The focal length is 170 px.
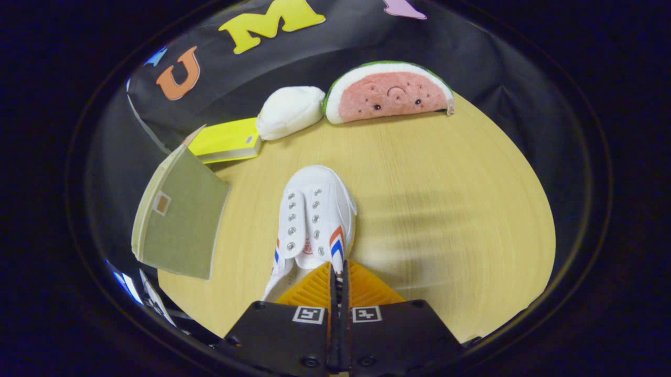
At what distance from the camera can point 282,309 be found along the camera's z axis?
0.06 m

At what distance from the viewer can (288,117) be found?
331mm

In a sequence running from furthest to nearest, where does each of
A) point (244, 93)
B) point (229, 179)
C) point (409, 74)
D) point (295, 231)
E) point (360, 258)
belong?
point (244, 93) > point (229, 179) > point (409, 74) > point (360, 258) > point (295, 231)

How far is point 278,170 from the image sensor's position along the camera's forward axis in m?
0.35

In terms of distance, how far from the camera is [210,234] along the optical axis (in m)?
0.27

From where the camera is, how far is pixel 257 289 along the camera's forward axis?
0.613ft

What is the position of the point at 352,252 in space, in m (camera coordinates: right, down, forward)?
(0.015, 0.087, 0.202)

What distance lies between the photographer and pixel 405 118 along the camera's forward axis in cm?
36.3

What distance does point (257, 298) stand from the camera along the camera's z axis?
0.18 m

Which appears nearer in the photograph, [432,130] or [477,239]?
[477,239]

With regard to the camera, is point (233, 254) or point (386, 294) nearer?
point (386, 294)

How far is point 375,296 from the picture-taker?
87 millimetres

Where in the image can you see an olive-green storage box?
(178,225)

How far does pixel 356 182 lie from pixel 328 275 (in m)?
0.19

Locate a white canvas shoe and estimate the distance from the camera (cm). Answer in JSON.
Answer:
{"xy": [313, 214], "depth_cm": 16.6}

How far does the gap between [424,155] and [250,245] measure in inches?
14.12

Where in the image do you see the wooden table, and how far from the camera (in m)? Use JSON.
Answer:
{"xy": [445, 209], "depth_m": 0.206}

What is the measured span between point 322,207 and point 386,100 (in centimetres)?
27.8

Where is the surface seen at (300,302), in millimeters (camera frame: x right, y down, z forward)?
(-25, 78, 81)

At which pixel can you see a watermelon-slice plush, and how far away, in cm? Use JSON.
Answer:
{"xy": [390, 94], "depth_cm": 26.9}

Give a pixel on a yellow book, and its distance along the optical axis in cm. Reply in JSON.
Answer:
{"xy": [228, 140], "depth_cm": 37.2}

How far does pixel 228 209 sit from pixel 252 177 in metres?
0.10
